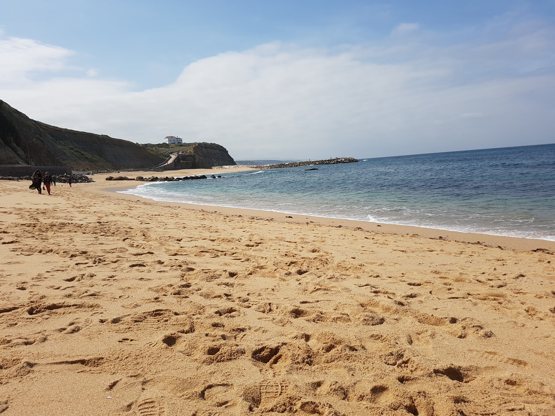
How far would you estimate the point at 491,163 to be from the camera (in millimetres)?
43062

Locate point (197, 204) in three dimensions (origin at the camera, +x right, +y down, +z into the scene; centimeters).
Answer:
(-409, -20, 1620)

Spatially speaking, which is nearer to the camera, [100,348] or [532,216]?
[100,348]

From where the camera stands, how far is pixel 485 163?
4278 cm

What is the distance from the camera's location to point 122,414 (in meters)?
1.86

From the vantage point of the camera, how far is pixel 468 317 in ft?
11.1

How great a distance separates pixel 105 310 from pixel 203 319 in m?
0.99

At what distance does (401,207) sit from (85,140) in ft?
215

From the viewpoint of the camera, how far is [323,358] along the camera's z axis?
2.56 m

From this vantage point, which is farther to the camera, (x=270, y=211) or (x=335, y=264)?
(x=270, y=211)

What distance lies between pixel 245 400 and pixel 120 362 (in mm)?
994

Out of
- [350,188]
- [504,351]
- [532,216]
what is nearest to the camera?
[504,351]

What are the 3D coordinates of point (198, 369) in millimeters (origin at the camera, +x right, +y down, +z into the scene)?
(-579, 1187, 2334)

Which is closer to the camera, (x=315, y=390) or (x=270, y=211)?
(x=315, y=390)

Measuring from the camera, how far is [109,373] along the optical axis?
222 cm

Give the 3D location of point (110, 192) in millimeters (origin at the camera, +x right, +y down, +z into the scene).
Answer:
(-12235, -1131, 23312)

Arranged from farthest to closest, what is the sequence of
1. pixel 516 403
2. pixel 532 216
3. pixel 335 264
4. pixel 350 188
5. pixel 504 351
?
1. pixel 350 188
2. pixel 532 216
3. pixel 335 264
4. pixel 504 351
5. pixel 516 403

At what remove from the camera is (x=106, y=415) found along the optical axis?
1850 millimetres

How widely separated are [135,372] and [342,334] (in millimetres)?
1755

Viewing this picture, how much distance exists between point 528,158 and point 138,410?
58917mm

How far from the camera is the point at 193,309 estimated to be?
3334 mm

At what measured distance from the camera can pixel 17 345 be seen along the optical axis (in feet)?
8.08

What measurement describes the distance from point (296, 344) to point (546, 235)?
25.2ft
